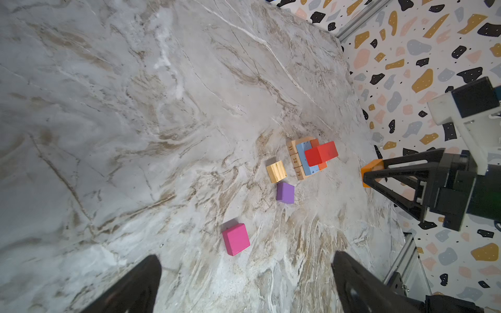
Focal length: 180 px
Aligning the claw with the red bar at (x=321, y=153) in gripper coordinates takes 134 millimeters to the right and 40 millimeters down.
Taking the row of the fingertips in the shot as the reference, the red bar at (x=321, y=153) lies above it.
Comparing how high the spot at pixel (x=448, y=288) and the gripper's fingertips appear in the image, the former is lower.
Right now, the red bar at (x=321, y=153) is 269 millimeters from the gripper tips.
